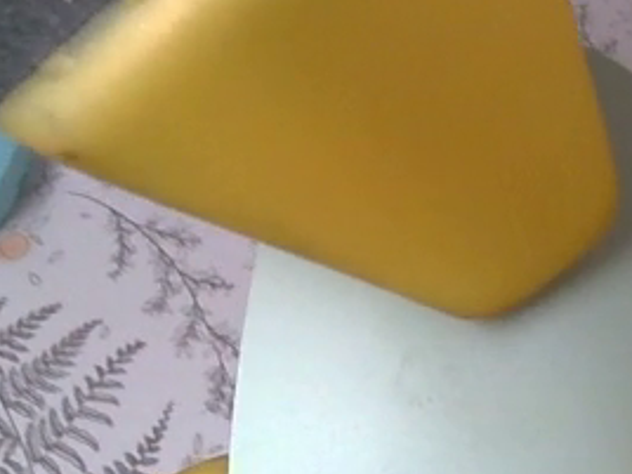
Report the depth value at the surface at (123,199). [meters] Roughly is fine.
0.41

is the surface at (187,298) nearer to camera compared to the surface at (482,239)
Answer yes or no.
no

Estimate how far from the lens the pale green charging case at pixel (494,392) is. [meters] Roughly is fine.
0.08

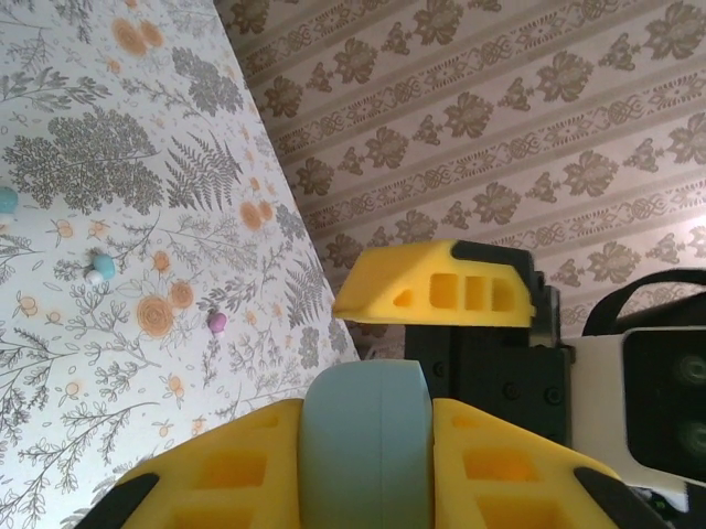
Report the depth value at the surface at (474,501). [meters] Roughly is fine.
0.06

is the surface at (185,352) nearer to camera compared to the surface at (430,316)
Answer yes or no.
no

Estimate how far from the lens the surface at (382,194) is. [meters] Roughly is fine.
0.72

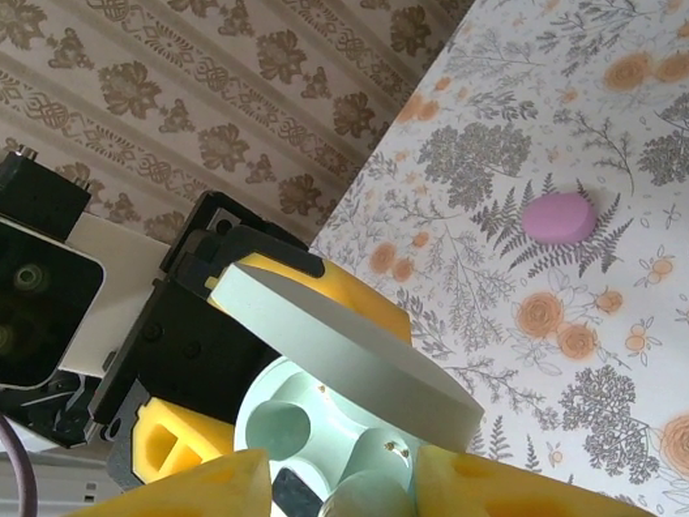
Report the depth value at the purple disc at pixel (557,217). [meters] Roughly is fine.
0.43

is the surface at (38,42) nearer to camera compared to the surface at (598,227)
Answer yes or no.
no

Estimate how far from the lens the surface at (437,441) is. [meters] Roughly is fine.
0.08

